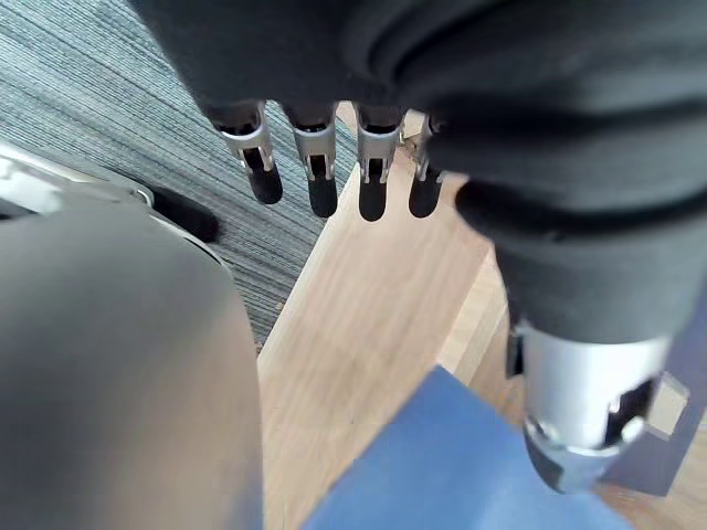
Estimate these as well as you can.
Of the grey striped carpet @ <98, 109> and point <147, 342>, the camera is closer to point <147, 342>.
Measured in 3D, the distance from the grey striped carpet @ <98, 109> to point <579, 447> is 65.1cm.
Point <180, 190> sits 54.3cm from the camera.
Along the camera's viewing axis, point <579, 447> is 6.2cm out.
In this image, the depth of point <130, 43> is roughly 48.2cm.
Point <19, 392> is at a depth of 8.2cm.
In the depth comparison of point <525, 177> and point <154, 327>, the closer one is point <525, 177>.
